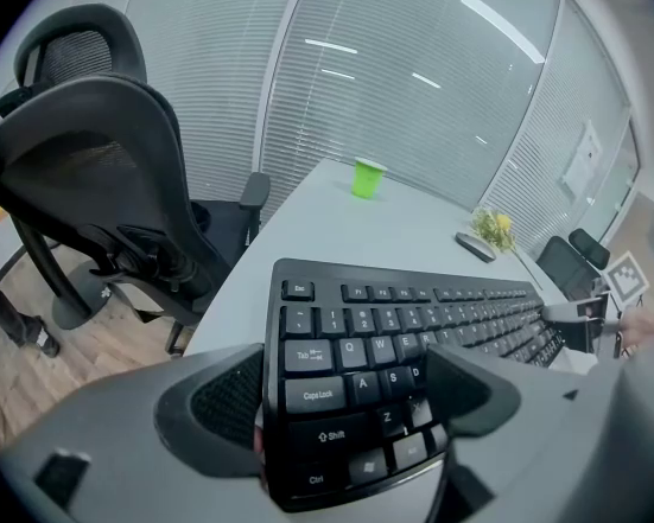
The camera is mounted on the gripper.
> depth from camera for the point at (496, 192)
24.8 in
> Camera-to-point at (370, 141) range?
24.1 in
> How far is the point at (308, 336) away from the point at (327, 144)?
29.3 in
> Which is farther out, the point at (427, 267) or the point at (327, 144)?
The point at (327, 144)
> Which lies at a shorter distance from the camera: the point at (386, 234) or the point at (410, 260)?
The point at (410, 260)
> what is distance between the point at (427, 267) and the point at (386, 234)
3.3 in
